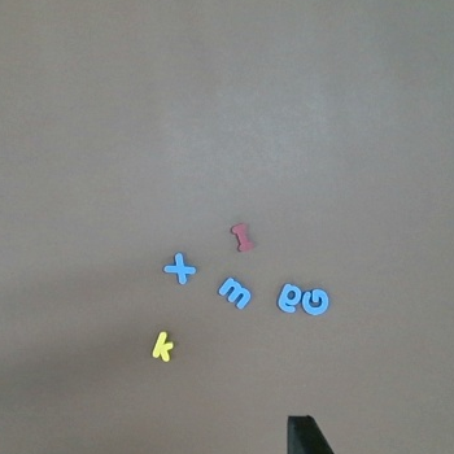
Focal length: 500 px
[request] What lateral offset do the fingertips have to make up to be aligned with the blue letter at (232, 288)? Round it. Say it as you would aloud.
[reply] Right by nine centimetres.
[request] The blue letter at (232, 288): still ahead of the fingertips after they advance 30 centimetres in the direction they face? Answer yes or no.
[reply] Yes.
